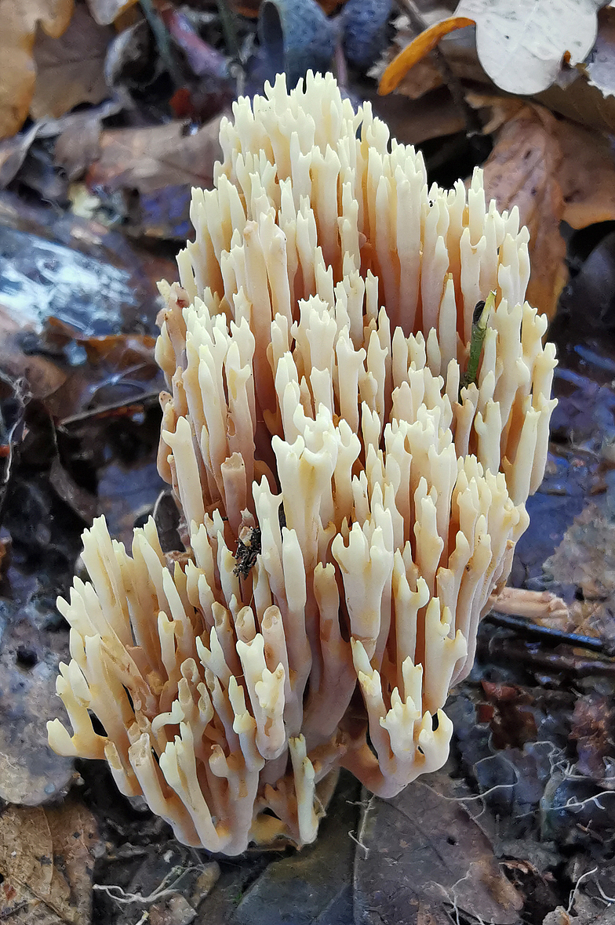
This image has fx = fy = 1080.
[INFO] more distant: the brown leaf fragment at (533, 197) or the ramaria stricta at (316, 479): the brown leaf fragment
[INFO] the ramaria stricta at (316, 479) estimated length: 3.3 inches
